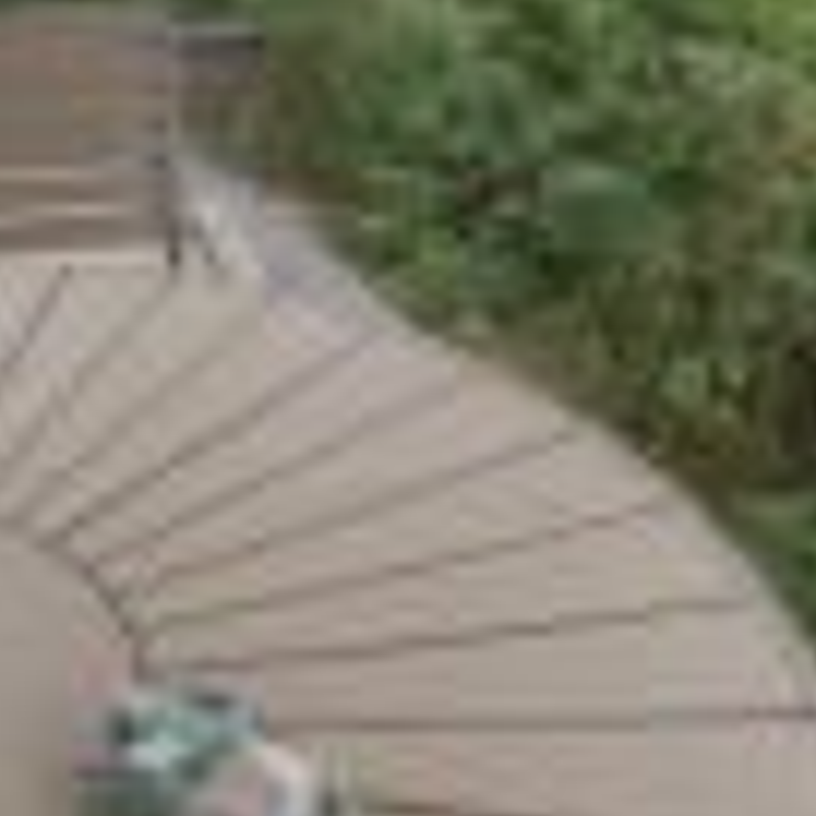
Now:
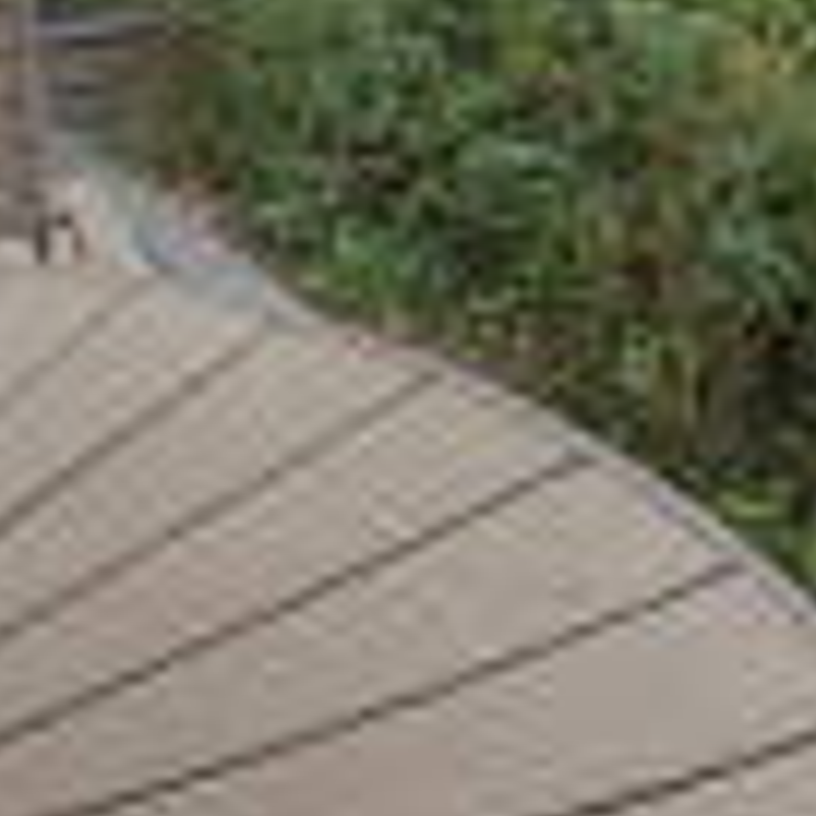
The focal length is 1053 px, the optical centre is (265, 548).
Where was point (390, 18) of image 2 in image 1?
[482, 43]
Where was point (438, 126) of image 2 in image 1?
[522, 149]
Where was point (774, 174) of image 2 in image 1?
out of view
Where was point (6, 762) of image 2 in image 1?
[204, 580]
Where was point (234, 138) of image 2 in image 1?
[332, 149]
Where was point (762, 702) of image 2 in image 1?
[666, 585]
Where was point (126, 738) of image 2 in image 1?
[274, 571]
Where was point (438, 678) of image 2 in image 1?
[461, 553]
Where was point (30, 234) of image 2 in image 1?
[165, 239]
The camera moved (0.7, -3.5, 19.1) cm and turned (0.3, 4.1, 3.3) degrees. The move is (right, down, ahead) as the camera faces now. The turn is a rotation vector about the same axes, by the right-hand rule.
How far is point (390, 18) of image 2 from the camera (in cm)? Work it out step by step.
Same point in image 1: (482, 43)
Lens distortion: too large to triangulate
Estimated depth ≈ 217.5 cm
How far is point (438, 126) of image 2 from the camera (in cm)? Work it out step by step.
Same point in image 1: (522, 149)
Lens distortion: too large to triangulate
Estimated depth ≈ 211.2 cm
